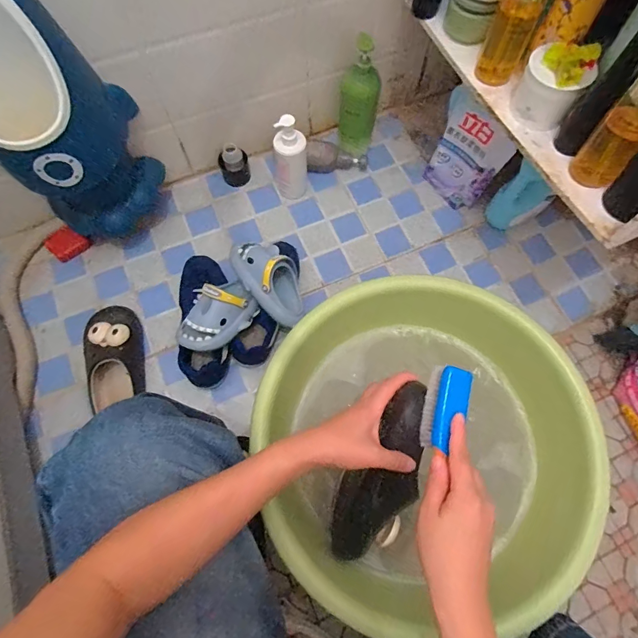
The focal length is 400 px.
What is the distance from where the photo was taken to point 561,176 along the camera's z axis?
22.09 inches

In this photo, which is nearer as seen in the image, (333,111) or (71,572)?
(71,572)

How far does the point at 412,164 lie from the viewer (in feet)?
3.26

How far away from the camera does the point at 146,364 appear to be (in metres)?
0.81

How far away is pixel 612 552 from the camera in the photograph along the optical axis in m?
0.72

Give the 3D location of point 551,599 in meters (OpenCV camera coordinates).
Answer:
(0.248, 0.299, 0.421)

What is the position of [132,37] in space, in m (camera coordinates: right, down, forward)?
(-0.310, -0.470, 0.659)

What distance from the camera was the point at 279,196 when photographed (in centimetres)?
96.4

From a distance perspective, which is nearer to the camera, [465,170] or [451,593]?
[451,593]

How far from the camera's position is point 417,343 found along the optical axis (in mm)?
613

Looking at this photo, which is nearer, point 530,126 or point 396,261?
point 530,126

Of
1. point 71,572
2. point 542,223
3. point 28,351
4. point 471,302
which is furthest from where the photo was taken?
point 542,223

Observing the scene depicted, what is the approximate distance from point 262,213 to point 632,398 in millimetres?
874

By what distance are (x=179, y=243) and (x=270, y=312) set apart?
0.31m

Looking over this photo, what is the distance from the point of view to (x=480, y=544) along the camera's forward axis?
33.0cm

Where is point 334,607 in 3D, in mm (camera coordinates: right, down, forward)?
(16, 298, 413)

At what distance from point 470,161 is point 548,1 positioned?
330 mm

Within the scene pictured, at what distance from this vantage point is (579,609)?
68.4cm

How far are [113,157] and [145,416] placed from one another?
2.040 feet

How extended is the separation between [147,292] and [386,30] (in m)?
0.76

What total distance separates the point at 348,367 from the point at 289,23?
67.1 cm

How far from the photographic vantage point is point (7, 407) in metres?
0.69

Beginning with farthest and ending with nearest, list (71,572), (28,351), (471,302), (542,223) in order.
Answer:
(542,223) > (28,351) > (471,302) > (71,572)
